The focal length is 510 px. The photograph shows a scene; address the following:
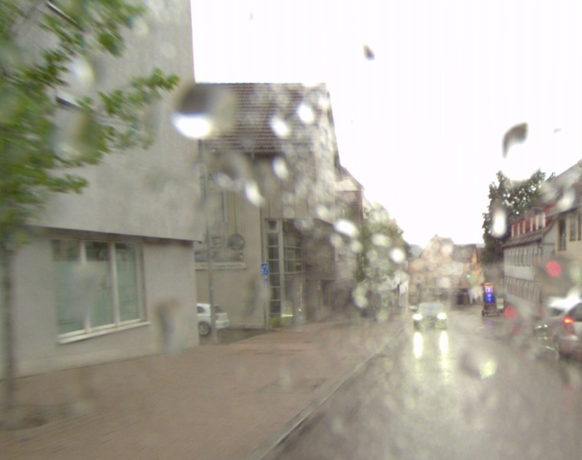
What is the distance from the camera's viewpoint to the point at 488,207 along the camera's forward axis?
61359 millimetres

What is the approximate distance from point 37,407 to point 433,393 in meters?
6.05

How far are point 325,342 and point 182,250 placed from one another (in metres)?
6.67

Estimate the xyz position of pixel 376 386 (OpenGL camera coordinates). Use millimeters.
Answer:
(1684, -3061, -9683)

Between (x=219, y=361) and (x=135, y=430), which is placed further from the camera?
(x=219, y=361)

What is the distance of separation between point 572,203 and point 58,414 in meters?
28.1

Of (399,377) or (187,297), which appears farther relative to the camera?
(187,297)

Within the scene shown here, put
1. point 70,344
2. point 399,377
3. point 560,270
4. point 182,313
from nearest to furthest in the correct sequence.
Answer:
point 399,377 < point 70,344 < point 182,313 < point 560,270

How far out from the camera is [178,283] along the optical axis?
16.9 metres

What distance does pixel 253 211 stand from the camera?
27660 millimetres

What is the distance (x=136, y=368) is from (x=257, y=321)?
14560 mm

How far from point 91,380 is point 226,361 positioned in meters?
3.88

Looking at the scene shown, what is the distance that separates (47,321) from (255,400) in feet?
16.8

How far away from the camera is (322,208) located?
2856cm

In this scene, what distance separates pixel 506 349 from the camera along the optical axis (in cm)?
1503

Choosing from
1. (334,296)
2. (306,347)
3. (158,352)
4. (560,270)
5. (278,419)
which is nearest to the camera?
(278,419)

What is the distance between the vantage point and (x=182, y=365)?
43.9 feet

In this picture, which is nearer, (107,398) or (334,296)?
(107,398)

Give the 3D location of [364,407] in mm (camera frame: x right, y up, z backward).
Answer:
(1165, -2815, -7843)

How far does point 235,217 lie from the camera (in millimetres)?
27817

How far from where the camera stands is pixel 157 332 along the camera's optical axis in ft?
50.7

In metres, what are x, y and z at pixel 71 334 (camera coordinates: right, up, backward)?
(-4.52, -2.36, -12.50)

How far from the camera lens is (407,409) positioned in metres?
7.28
